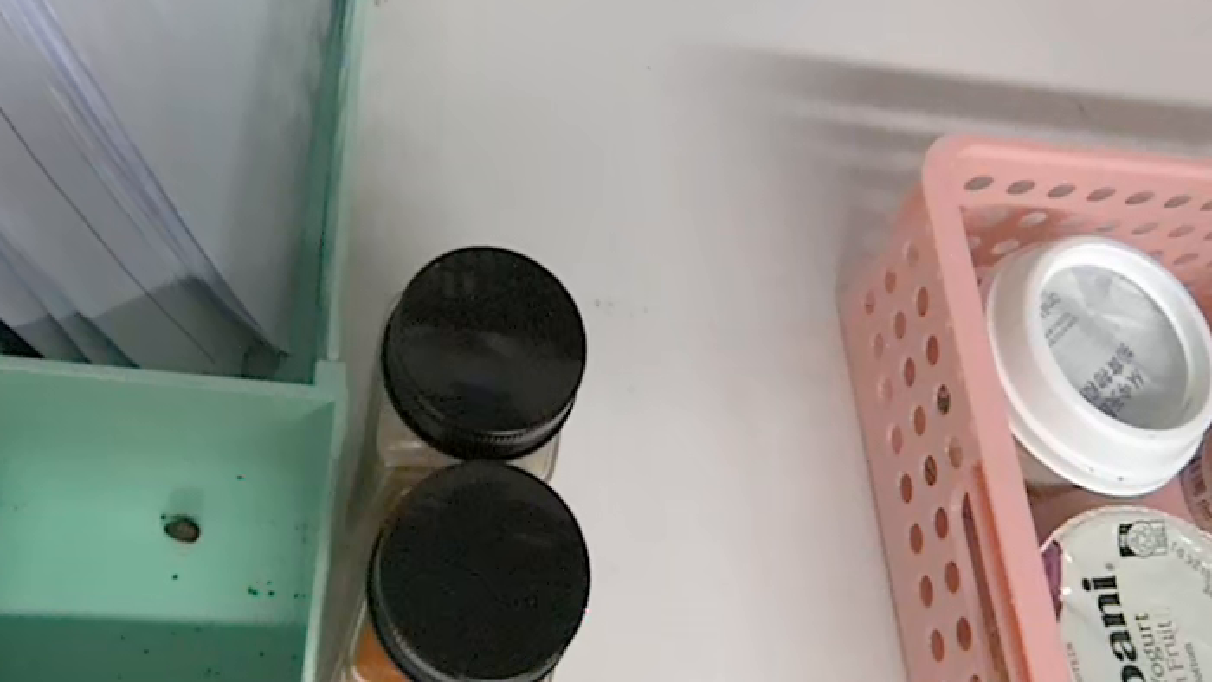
Prompt: The lid at (485, 328) — how wide is it in reality? Round it. Answer in a sentence.
Response: The true width of the lid at (485, 328) is 4 centimeters.

Prompt: Which is farther out, the lid at (485, 328) or the white-lidded jar at (1096, 328)? Answer in a sentence.
Response: Given the lid at (485, 328) and the white-lidded jar at (1096, 328), the farther one from the lens is the white-lidded jar.

